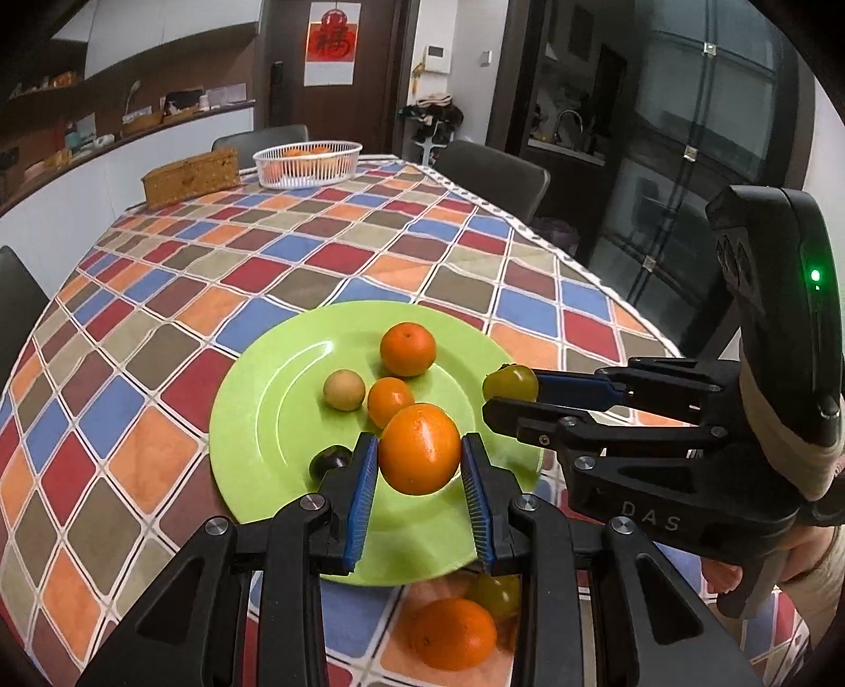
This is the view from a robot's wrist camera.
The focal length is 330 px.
Input: What's the length of the vector from the green plate located at x=253, y=417 to the smaller orange fruit located at x=390, y=400?
A: 0.32 m
B: 0.59 m
C: 0.17 m
D: 0.09 m
Output: D
Input: Can you tell whether the mandarin is broader than 0.06 m?
A: Yes
B: No
Output: B
Input: Looking at this photo, what's the depth of the mandarin?
A: 0.22 m
B: 0.37 m
Output: A
Input: I'd like to know which is nearer the camera: the tablecloth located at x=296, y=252 or the green plate.
A: the green plate
B: the tablecloth
Output: A
